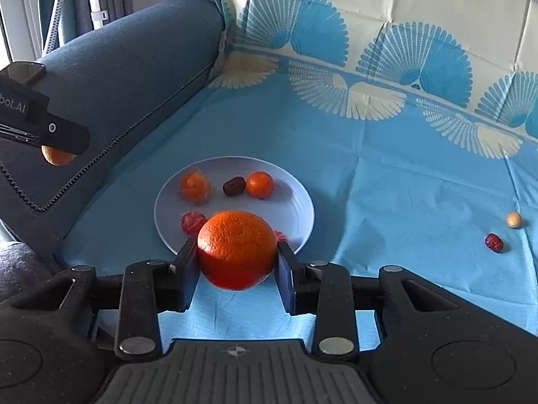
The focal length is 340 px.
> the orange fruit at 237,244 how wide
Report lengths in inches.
The orange fruit at 237,244: about 1.2in.
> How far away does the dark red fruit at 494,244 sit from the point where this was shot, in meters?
Somewhere near 0.361m.
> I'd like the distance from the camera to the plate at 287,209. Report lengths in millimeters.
That's 432mm.
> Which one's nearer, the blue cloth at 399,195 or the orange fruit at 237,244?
The orange fruit, by the look of it.
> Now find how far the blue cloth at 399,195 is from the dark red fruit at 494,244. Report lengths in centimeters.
About 16.6cm apart.
